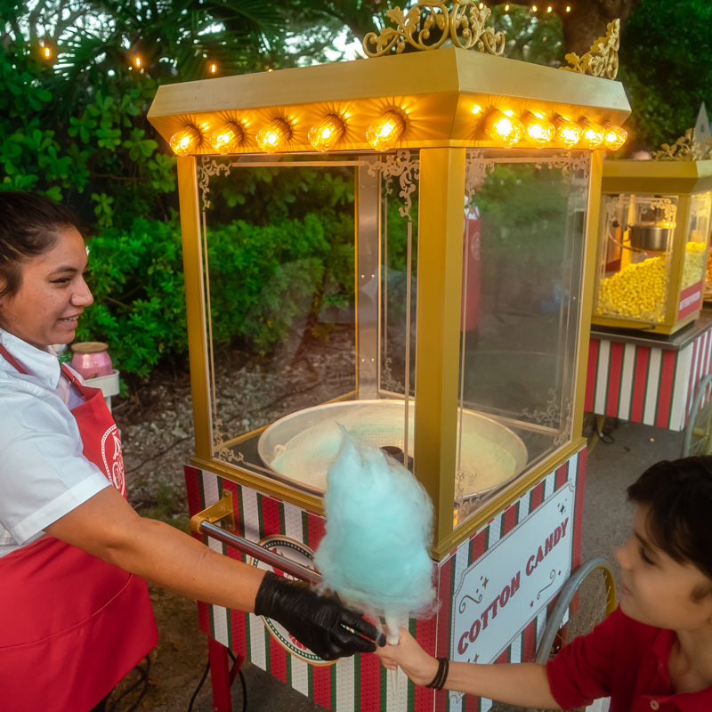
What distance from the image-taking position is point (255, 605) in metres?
1.19

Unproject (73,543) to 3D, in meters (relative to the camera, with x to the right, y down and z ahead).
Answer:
(-0.51, 0.34, 1.17)

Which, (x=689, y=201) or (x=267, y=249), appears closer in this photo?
(x=689, y=201)

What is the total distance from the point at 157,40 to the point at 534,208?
3098 mm

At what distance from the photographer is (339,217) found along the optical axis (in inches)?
188

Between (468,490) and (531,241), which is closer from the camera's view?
(468,490)

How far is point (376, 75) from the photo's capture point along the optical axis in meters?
1.32

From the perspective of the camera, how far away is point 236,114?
158cm

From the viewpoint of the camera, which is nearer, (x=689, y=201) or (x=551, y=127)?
(x=551, y=127)

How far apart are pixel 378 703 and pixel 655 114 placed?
9.27 metres

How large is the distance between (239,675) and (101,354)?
1741 mm

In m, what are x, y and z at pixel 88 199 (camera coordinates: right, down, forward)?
(-2.15, -1.26, 5.21)

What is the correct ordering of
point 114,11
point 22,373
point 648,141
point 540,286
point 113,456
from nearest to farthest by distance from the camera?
1. point 22,373
2. point 113,456
3. point 540,286
4. point 114,11
5. point 648,141

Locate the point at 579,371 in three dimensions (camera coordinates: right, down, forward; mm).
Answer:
(731, 51, 2115)

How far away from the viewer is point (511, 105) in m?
1.39

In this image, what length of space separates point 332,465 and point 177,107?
1.08 meters

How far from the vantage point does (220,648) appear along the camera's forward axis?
2268 mm

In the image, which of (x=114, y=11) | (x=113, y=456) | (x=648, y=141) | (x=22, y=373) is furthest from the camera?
(x=648, y=141)

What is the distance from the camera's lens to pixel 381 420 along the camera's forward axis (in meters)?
2.43

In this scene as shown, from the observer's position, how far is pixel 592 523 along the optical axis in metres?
3.79

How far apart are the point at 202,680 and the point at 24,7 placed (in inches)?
182

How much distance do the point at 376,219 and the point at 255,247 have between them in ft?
8.03

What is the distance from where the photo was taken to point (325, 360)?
4.05 metres
